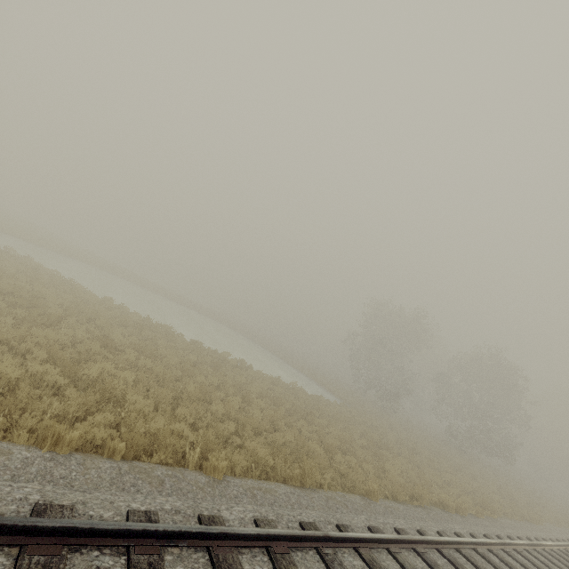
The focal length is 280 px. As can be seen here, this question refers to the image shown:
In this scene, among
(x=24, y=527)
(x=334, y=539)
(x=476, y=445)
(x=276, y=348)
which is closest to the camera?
(x=24, y=527)

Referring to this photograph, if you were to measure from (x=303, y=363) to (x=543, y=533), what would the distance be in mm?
29711

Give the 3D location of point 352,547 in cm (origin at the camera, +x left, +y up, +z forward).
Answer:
(-130, -503, 545)

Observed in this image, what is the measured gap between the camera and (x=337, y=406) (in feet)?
69.3

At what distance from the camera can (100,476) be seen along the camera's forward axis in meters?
4.47

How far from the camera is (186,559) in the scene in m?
3.65

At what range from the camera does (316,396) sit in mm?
21500

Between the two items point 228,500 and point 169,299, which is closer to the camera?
point 228,500

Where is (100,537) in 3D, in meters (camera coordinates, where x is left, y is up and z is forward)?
(2.14, -2.93, 3.30)

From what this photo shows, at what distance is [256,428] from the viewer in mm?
10516

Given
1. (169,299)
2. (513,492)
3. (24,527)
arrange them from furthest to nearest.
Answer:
(169,299)
(513,492)
(24,527)

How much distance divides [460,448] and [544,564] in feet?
88.3

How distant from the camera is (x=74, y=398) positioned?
20.8 feet

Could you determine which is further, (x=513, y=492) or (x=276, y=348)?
(x=276, y=348)

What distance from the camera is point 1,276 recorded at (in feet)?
38.9

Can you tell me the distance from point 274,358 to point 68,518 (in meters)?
33.3

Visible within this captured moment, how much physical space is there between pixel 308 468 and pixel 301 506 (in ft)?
4.94

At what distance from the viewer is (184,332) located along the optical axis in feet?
82.8

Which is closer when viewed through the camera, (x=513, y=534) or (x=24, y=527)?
(x=24, y=527)

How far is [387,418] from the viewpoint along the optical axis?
27.7 metres

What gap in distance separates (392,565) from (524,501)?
24193 mm
